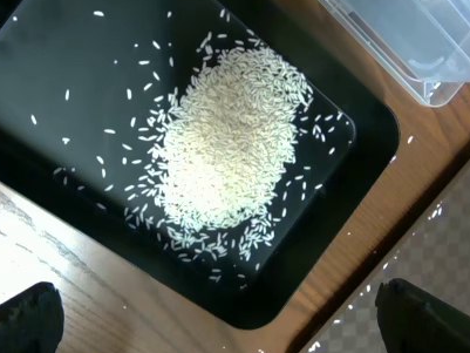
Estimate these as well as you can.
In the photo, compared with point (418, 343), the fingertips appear higher.
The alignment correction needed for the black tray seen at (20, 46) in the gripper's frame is 0.127 m left and 0.034 m up.
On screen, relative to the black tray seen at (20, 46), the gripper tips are lower.
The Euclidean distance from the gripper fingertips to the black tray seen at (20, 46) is 0.225 m.
